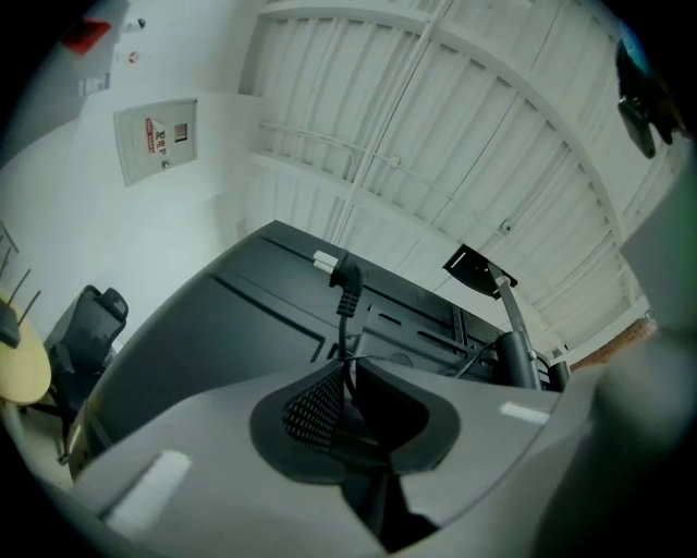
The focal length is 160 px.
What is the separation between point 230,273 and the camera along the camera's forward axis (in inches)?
10.06

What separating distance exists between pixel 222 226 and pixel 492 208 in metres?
2.840

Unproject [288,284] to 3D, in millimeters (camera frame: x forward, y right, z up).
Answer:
(277, -102, -8)

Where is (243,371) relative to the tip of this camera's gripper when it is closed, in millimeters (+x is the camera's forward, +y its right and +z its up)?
(58, -135, -58)

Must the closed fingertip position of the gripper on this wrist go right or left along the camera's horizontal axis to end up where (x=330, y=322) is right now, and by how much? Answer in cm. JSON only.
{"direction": "left", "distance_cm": 3.3}

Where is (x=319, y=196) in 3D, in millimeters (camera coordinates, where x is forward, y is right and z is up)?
(1624, -286, 885)

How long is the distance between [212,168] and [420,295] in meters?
1.820

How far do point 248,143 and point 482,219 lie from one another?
2.366 m

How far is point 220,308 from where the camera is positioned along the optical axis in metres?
0.209

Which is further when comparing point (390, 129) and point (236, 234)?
point (236, 234)

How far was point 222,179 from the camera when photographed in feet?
3.994

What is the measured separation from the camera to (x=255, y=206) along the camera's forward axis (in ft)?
6.466

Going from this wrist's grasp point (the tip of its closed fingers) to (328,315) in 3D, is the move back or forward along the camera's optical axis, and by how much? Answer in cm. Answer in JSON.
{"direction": "forward", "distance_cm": 15.0}

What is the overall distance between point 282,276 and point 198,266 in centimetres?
209.5

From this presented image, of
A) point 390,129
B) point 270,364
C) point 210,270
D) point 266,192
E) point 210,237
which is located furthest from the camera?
point 266,192

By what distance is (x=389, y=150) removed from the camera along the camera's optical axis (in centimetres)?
114.3

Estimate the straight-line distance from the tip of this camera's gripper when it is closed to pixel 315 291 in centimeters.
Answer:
18.9

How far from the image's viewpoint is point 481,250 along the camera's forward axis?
1.370 meters

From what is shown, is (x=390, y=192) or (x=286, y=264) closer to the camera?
(x=286, y=264)

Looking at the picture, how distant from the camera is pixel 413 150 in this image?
1082mm

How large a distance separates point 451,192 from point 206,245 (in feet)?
8.451

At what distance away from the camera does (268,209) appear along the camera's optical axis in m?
1.940

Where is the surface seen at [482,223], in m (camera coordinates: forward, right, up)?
(1.221, 1.253, 0.518)

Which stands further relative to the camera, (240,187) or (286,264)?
(240,187)

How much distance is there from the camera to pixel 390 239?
66.30 inches

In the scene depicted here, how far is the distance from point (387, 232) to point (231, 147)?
1.737 meters

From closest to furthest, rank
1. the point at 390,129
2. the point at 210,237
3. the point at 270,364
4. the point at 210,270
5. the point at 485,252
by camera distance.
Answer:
the point at 270,364
the point at 210,270
the point at 390,129
the point at 485,252
the point at 210,237
